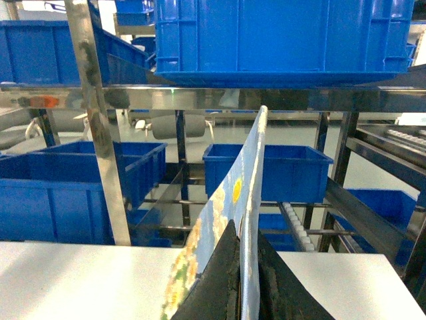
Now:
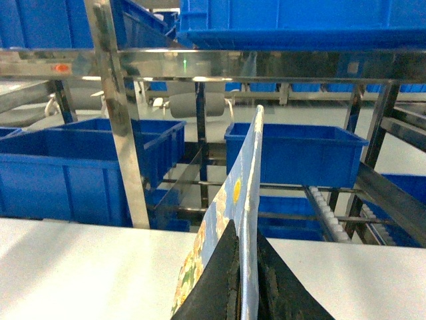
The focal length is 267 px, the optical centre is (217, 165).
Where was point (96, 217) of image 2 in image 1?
[79, 237]
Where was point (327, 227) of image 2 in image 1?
[297, 239]
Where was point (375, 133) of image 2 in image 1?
[342, 153]
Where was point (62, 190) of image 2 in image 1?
[45, 212]
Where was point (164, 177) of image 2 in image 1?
[146, 197]
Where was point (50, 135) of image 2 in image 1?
[33, 159]
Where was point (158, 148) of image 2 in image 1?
[140, 169]
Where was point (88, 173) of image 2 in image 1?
[72, 195]
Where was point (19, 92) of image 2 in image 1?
[2, 117]
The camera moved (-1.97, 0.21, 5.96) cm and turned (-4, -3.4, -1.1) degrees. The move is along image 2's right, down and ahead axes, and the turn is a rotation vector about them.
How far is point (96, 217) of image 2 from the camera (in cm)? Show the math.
In image 1: (79, 237)
Lens distortion: small
With the camera's turn undone = (79, 237) rotated by (4, 3.4, 1.1) degrees = (99, 213)
Disparity in y = 213 - 217 = -4 px, too small to triangulate
Depth ~ 64.1 cm
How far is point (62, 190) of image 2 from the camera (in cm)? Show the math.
In image 1: (45, 212)
Lens distortion: small
With the camera's turn undone = (45, 212) rotated by (4, 3.4, 1.1) degrees = (67, 189)
Disparity in x = 67 - 62 = 5 px, too small to triangulate
Depth ~ 62.9 cm
